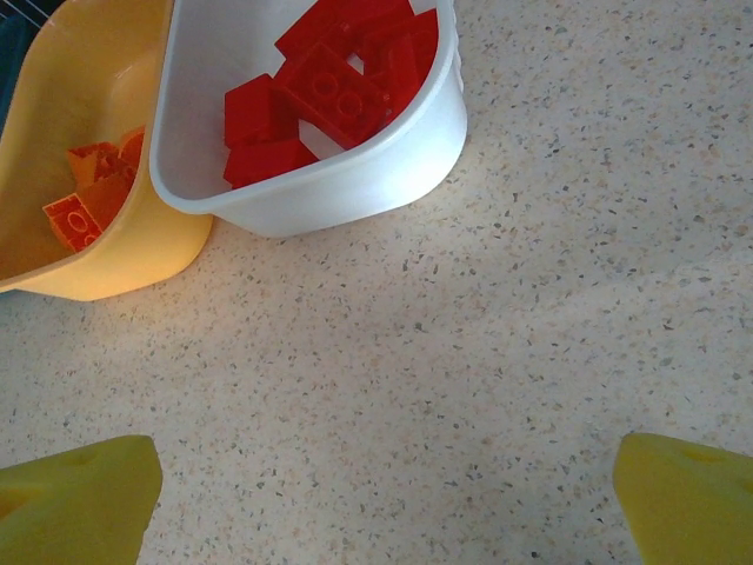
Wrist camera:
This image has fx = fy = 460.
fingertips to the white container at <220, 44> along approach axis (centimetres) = 26.6
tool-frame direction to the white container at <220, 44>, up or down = up
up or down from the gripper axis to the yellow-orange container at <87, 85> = up
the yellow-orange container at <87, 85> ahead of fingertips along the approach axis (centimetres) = 35.0
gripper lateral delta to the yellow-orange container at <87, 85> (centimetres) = 24.8 to the left
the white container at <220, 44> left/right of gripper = left
